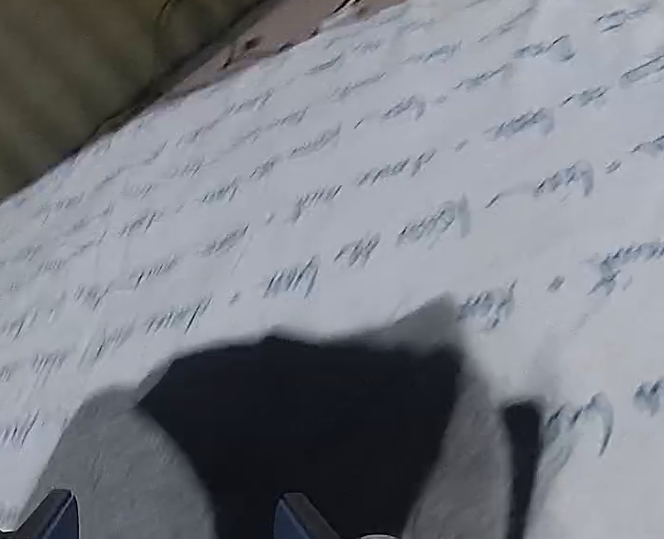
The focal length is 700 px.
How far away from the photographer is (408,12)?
0.526 meters

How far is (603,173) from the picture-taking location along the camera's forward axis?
0.268m

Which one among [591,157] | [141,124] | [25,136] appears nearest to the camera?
[591,157]

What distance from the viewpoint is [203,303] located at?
35.4 centimetres

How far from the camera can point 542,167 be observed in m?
0.292

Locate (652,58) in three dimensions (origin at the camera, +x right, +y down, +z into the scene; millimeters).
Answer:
(160, -104, 306)

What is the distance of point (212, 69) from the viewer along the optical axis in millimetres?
995

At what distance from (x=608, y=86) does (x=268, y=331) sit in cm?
19.9

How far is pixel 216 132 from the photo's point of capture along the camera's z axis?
1.800 ft

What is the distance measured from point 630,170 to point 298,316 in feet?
0.504

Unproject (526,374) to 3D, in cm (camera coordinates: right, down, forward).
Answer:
(6.2, 3.2, 21.5)

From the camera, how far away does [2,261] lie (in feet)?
2.115

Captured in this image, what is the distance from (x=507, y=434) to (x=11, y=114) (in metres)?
0.995

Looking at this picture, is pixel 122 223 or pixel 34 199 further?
pixel 34 199

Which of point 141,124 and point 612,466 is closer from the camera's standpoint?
point 612,466

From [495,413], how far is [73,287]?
0.364 meters

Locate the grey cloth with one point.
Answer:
(157,531)

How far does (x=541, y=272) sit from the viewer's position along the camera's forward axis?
0.246m
